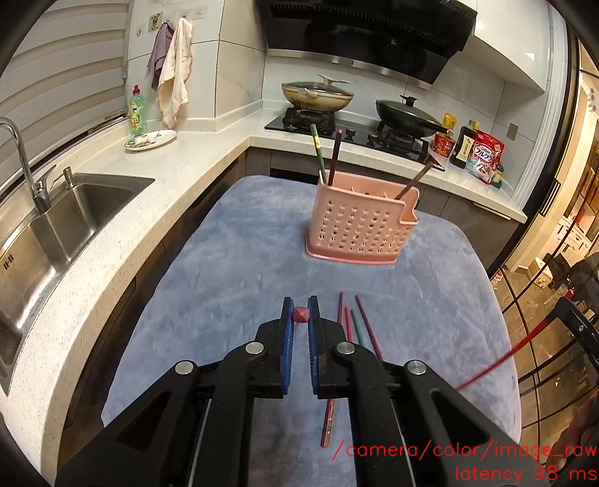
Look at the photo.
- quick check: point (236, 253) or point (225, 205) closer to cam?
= point (236, 253)
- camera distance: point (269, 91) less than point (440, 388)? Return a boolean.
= false
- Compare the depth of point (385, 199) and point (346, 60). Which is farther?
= point (346, 60)
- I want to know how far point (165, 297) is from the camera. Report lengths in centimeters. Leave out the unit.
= 30.7
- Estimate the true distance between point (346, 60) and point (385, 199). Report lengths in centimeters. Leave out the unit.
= 103.7
